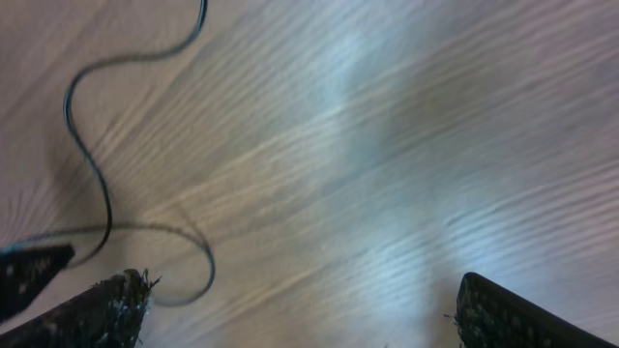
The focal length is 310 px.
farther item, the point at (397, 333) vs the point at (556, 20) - The point at (397, 333).
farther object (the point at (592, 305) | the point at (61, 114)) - The point at (61, 114).
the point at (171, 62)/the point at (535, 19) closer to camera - The point at (535, 19).
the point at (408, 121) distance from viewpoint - 302 mm.
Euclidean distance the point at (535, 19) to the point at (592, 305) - 290 mm.
